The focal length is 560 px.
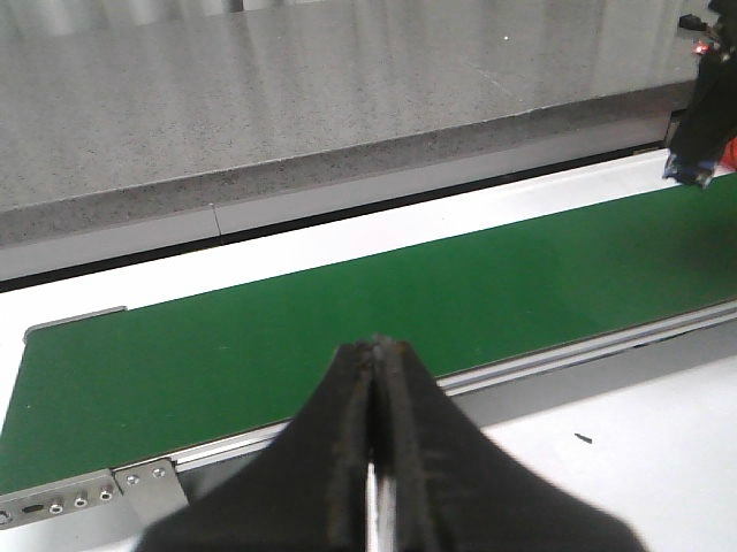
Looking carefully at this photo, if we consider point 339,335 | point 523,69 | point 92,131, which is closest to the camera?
point 339,335

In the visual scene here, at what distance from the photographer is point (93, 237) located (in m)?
0.60

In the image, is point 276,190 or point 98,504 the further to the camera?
point 276,190

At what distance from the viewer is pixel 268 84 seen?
778mm

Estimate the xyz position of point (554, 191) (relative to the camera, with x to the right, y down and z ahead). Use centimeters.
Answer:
(22.6, -7.2, 69.2)

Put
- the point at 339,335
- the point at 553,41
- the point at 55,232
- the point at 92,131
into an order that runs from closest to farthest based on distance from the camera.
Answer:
1. the point at 339,335
2. the point at 55,232
3. the point at 92,131
4. the point at 553,41

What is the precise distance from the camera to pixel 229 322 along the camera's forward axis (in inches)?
17.58

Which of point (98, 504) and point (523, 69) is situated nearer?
point (98, 504)

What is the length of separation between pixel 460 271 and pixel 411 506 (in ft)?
1.36

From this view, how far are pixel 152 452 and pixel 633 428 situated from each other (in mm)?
341

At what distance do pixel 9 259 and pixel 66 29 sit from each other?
2.180ft

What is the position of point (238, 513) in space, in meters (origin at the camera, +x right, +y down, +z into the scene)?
(-0.014, 0.028, 0.061)

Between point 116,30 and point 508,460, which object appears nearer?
point 508,460

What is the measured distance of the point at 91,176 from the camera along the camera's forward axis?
0.59 metres

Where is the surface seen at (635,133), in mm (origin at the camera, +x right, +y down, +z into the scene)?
(341, -150, 731)

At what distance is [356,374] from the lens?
103 millimetres

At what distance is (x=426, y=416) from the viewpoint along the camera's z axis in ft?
0.28

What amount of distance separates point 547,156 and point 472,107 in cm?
11.7

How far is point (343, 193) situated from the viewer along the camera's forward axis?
2.166 ft

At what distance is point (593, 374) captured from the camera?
468 millimetres

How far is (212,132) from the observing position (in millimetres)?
662

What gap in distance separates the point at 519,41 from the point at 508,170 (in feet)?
0.89

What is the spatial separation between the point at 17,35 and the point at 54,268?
676mm
